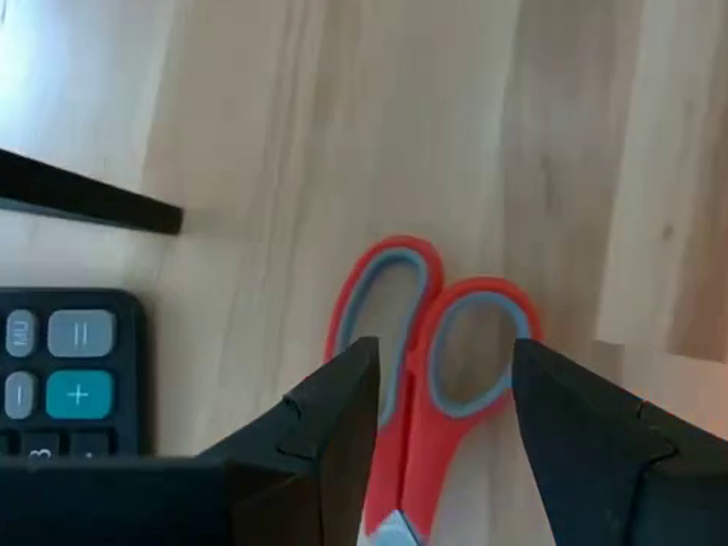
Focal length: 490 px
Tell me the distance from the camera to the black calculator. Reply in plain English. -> The estimated depth of the black calculator from the camera is 17.3 centimeters.
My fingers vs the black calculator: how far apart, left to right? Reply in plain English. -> For the fingers to line up with the black calculator, the hand should shift 14.4 centimeters to the left.
